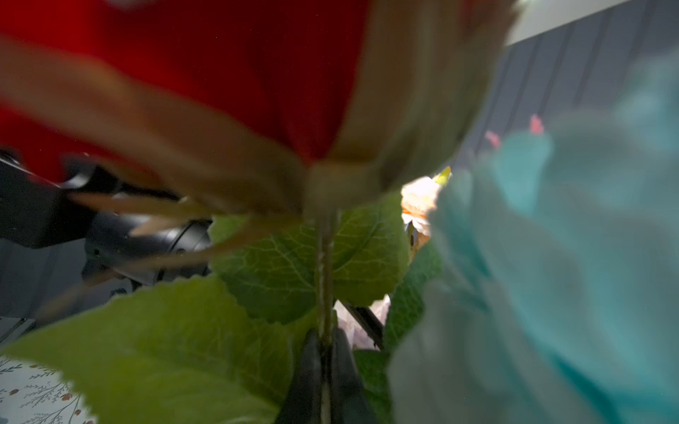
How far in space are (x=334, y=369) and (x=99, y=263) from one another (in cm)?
16.9

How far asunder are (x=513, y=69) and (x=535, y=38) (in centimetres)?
7.1

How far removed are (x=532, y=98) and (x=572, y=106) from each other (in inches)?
3.37

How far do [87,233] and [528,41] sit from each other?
0.903 meters

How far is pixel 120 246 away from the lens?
14.9 cm

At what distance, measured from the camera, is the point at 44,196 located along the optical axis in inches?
5.07

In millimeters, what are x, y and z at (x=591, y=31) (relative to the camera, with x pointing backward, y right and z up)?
(-499, 555, 342)

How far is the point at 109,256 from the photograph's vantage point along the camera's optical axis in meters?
0.149

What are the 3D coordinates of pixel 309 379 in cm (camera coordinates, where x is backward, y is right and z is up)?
(-6.7, -0.5, -4.6)

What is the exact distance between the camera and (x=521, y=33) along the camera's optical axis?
60.7 centimetres

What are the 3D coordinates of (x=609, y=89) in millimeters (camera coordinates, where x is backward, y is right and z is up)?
(-450, 535, 205)

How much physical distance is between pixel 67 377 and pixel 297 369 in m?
0.062

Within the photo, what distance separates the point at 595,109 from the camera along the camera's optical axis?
1.503 ft

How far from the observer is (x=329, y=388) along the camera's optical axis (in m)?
0.075

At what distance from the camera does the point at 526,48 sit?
603 mm

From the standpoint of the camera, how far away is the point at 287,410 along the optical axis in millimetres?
60

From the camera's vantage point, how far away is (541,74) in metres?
0.557
